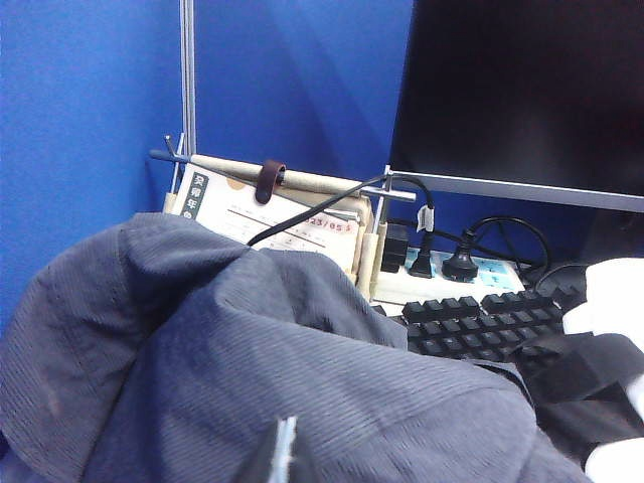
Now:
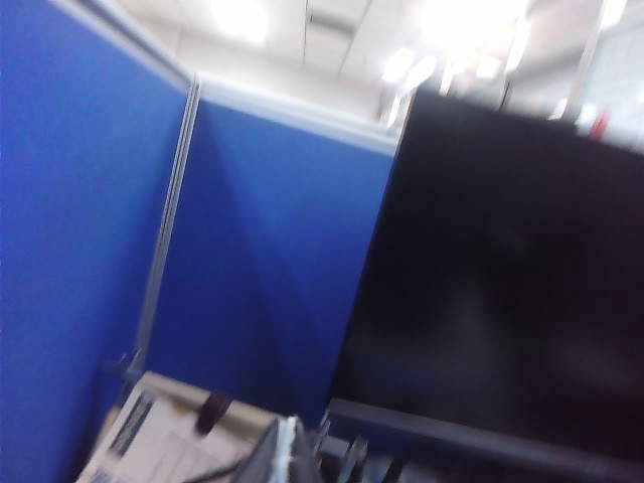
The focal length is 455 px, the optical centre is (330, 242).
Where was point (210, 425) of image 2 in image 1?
[270, 191]
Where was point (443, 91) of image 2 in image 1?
out of view
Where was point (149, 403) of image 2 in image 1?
[205, 179]
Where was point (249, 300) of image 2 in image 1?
[291, 93]
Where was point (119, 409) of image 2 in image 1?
[176, 190]
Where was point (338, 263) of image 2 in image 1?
[385, 32]
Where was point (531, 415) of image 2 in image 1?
[620, 160]
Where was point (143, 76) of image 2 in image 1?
out of view
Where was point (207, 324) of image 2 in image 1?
[252, 127]
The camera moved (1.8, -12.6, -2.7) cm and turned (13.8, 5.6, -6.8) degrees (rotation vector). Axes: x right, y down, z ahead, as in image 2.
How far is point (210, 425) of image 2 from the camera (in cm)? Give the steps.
Same point in image 1: (270, 191)
Lens distortion: small
Without the rotation = (270, 191) rotated by (-13.8, -5.6, 6.8) degrees = (224, 291)
Shift in y = 291 - 425 = -134 px
Pixels from centre = 291 - 242 = 49 px
Depth = (focal length × move down - pixels from centre × move ahead) / shift = (455 × (-12.6) - 49 × (-2.7)) / (-134) = (-5733 - (-132.3)) / (-134) = -5600.7 / (-134) = 41.8 cm
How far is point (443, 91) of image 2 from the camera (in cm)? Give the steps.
Same point in image 1: out of view, so can't triangulate
Depth ≈ 44.1 cm
